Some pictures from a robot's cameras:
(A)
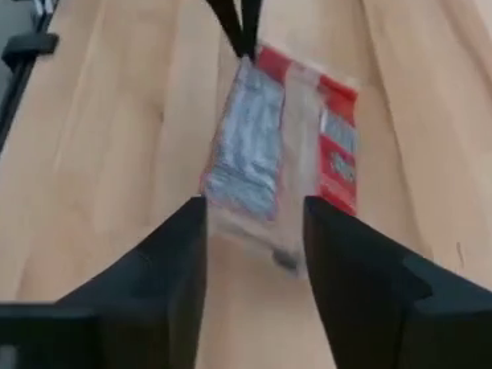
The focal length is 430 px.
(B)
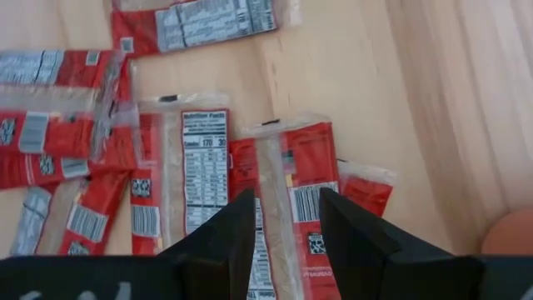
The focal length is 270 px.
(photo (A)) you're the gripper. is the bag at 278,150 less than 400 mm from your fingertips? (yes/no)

Yes

